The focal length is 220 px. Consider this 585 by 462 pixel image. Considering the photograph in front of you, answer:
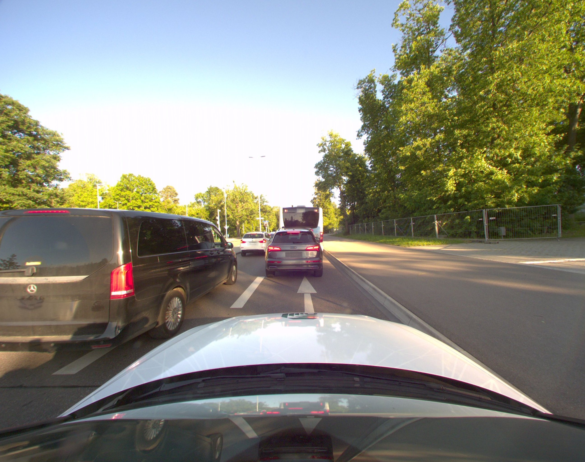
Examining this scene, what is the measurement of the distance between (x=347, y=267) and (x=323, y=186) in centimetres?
3176

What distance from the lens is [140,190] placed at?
67.8m

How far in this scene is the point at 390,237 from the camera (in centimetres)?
2176

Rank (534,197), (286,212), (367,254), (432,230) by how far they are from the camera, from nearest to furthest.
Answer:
(367,254) < (286,212) < (534,197) < (432,230)

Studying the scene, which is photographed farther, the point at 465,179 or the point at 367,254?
the point at 465,179

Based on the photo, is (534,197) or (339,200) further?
(339,200)

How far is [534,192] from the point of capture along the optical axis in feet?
42.3

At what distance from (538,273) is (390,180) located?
2445 cm

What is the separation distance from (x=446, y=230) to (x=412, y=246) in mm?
5102

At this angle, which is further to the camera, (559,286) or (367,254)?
(367,254)

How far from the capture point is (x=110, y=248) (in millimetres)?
2365

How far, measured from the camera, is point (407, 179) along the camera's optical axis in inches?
877

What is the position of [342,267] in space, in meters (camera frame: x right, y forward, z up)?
(1.83, 8.68, -1.47)

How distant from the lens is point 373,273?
6.62m

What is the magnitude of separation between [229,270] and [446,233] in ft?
55.8

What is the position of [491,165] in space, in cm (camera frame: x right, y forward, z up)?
(1321, 1484, 429)

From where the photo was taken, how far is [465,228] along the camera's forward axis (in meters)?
15.3

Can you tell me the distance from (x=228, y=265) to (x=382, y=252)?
8313 millimetres

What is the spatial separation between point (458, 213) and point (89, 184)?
9586cm

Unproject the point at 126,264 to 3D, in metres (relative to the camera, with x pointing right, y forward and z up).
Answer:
(-1.90, 2.44, -0.38)

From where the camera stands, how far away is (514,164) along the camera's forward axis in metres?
16.6

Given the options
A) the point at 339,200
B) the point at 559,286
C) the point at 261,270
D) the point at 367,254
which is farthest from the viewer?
the point at 339,200

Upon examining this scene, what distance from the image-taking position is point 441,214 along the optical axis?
17.1 meters
